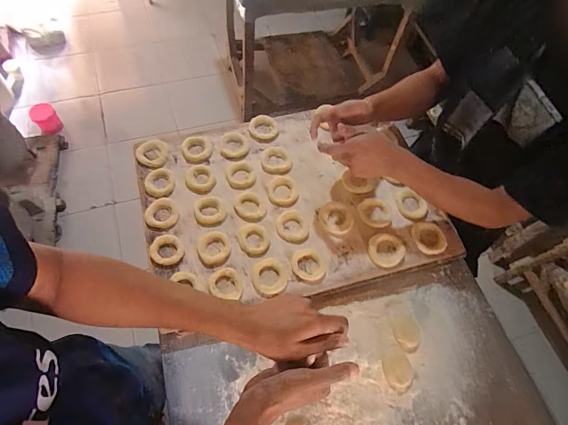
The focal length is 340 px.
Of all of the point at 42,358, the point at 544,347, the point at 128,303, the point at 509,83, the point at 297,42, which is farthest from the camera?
the point at 297,42

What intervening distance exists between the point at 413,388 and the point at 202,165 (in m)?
0.603

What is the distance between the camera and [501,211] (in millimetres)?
642

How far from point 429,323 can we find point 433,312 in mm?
25

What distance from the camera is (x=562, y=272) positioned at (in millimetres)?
1397

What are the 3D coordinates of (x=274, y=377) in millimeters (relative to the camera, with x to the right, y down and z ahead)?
(-13, 210, 427)

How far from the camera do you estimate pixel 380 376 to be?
60.2cm

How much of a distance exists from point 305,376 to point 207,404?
0.241 meters

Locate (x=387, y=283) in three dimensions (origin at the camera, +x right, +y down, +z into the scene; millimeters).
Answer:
(210, 145, 701)

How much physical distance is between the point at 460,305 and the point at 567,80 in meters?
0.422

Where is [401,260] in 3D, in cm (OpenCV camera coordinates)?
(23.0, 9.5, 68.0)

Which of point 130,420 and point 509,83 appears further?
point 509,83

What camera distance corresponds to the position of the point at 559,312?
56.67 inches

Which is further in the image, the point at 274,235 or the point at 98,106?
the point at 98,106

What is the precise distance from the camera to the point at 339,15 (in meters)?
2.380

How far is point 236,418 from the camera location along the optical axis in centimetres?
41.2

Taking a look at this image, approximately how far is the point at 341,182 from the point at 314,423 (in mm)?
463

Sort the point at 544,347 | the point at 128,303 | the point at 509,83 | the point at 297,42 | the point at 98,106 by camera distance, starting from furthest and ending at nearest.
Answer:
the point at 297,42
the point at 98,106
the point at 544,347
the point at 509,83
the point at 128,303

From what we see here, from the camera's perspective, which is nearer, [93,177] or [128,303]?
[128,303]

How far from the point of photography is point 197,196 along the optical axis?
2.316 ft

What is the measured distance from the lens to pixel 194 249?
652 millimetres

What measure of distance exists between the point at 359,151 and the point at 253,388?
0.407 m

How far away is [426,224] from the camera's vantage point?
719 millimetres
